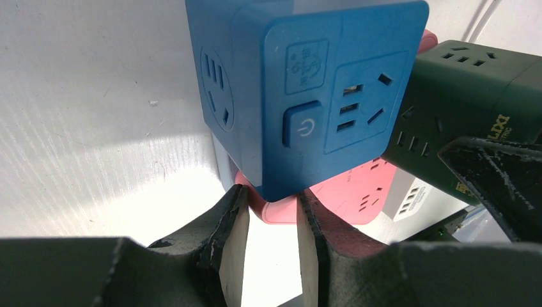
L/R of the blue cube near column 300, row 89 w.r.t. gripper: Right.
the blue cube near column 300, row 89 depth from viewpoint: 3.3 inches.
